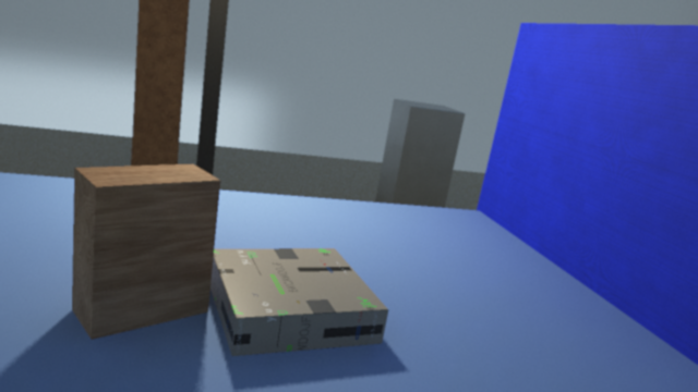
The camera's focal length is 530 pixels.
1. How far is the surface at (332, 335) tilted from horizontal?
90°
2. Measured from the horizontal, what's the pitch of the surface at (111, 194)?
90°
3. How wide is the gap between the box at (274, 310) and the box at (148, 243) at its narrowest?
12mm
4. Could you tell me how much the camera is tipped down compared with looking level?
16°
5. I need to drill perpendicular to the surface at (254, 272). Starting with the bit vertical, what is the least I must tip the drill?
0°
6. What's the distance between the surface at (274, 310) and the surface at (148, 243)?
152mm
